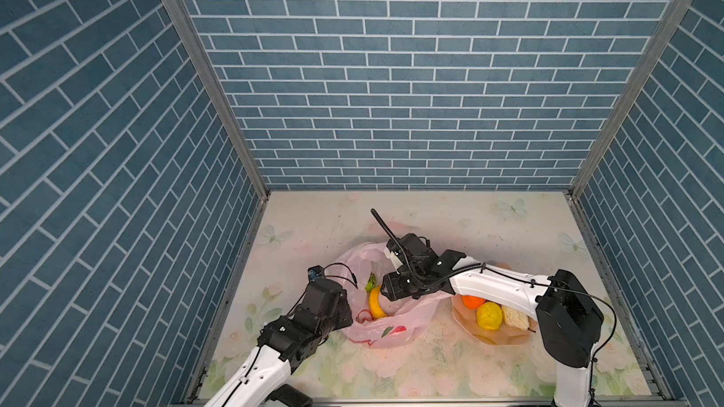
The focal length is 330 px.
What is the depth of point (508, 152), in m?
1.14
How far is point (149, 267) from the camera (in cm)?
71.3
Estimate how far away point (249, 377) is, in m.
0.49
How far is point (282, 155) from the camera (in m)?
1.14
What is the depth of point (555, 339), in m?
0.50
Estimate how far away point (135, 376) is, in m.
0.68
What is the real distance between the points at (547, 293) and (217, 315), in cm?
92.3
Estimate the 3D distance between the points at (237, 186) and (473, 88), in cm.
82.2
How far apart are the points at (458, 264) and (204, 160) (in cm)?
76.4
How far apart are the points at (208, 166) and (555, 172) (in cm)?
114.7
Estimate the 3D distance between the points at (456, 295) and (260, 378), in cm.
35.9
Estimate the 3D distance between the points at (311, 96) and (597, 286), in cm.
104.5
